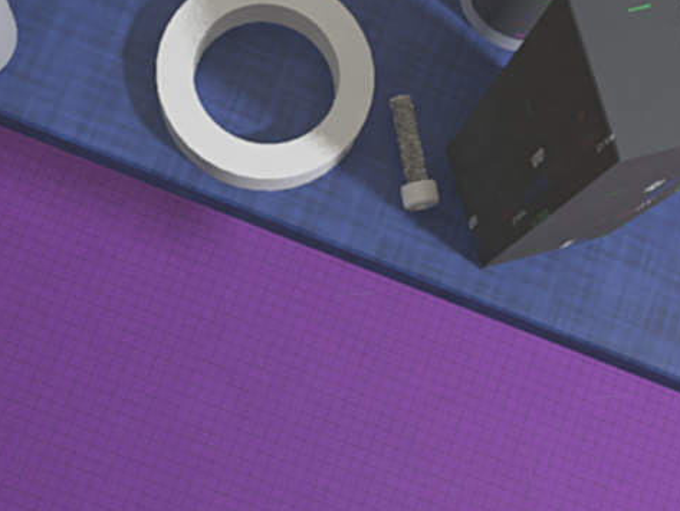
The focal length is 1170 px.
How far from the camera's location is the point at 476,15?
2.087 feet

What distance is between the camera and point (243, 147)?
59.5 centimetres

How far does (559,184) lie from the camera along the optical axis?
47.9 cm

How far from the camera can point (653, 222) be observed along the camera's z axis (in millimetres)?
639

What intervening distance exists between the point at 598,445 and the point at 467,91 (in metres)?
0.947

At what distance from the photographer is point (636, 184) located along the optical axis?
18.99 inches

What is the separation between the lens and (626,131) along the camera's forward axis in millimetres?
418

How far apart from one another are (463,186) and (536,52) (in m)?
0.155

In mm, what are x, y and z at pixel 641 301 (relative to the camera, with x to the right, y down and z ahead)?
(164, 25, 629)

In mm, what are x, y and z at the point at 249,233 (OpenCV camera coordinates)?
(-115, -27, 1488)

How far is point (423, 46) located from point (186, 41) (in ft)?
0.430

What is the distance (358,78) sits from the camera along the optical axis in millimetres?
609

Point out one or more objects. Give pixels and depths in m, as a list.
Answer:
- bolt (411, 157): 0.616 m

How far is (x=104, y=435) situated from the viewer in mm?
1419
